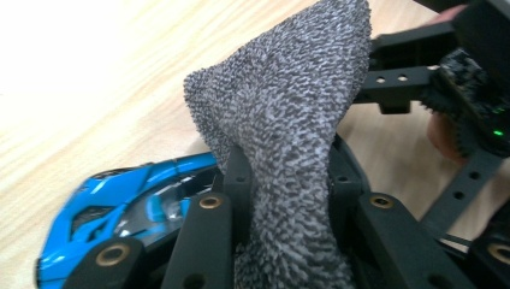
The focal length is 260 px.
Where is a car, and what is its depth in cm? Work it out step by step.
Position in the image: (130, 201)
Edge pixels: (44, 245), (218, 168)
Apparent size = sqrt((218 - 44)^2 + (245 - 168)^2) = 190 px
Physical size ≈ 8.0 cm
Depth = focal length * physical size / apparent size = 260 * 8.0 / 190 = 10.9 cm
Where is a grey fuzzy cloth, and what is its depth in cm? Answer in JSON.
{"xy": [270, 99], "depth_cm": 8.1}
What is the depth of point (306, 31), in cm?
9.2
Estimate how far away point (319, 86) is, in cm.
7.8
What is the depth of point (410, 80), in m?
0.128
